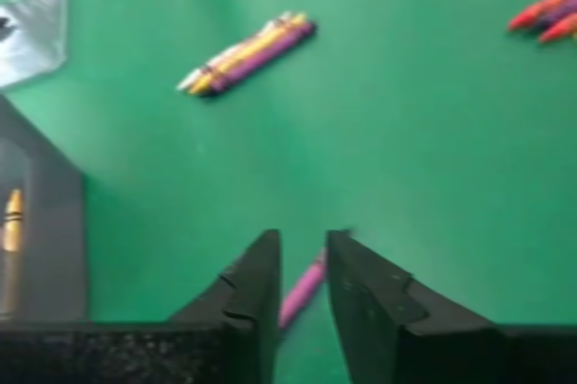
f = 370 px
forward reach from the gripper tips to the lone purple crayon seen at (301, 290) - 5 cm
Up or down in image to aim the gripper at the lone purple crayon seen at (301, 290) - Down
